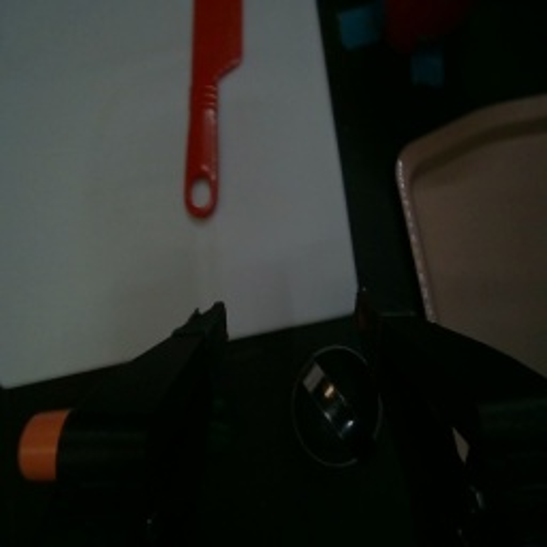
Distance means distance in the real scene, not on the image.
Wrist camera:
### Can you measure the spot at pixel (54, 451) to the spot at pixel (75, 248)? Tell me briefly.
I get 20.7 centimeters.

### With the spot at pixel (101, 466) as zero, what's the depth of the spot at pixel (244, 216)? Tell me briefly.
By about 17.8 centimeters.

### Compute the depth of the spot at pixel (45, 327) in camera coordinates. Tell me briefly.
I'd estimate 24.0 centimeters.

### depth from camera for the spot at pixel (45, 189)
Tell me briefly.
Roughly 25.4 centimeters from the viewpoint.

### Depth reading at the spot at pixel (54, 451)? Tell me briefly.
Estimated at 7.1 centimeters.

